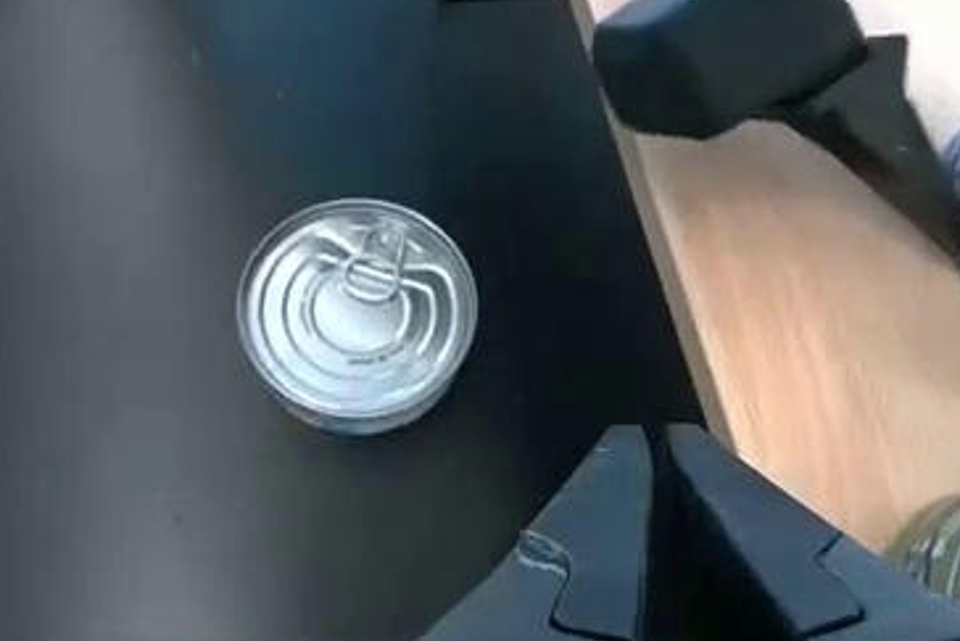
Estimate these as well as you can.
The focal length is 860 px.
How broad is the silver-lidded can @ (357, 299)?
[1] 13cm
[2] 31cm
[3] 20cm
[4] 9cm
4
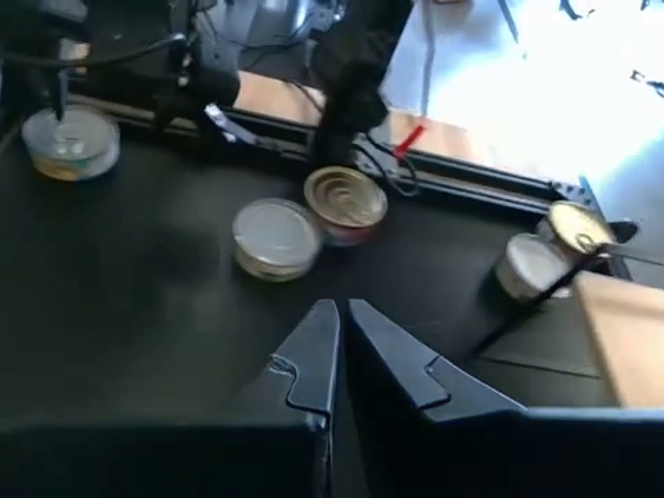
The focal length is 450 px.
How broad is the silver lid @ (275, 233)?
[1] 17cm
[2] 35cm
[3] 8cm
3
